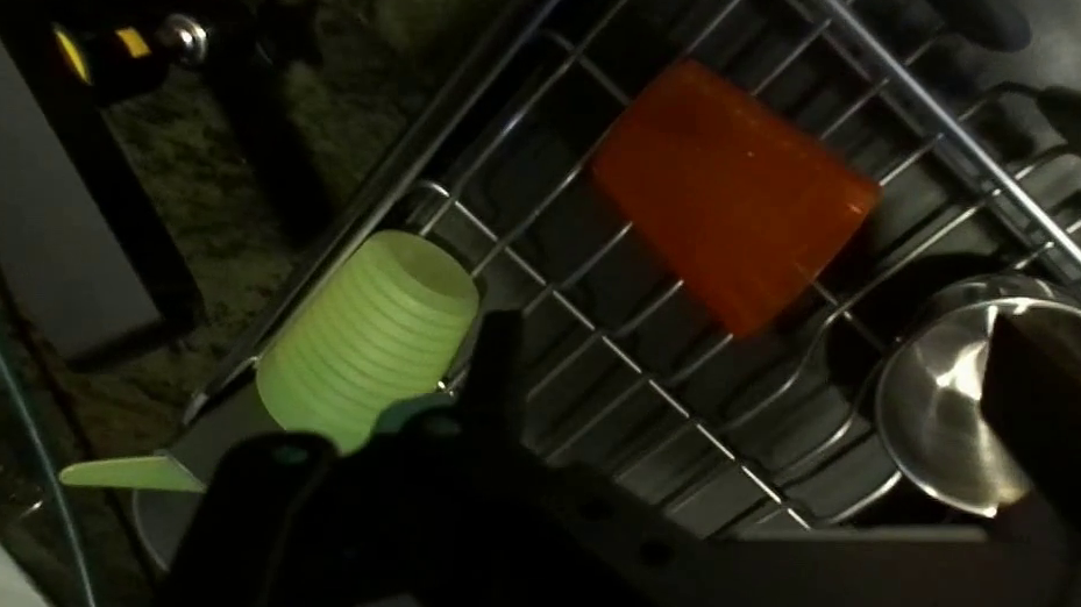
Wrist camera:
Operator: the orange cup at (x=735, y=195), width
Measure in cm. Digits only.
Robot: 8.9
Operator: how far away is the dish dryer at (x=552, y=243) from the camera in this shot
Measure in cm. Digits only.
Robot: 39.9
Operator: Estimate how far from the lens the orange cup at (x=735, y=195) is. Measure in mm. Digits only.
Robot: 293
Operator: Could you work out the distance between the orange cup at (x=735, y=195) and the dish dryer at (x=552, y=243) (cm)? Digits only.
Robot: 12.7
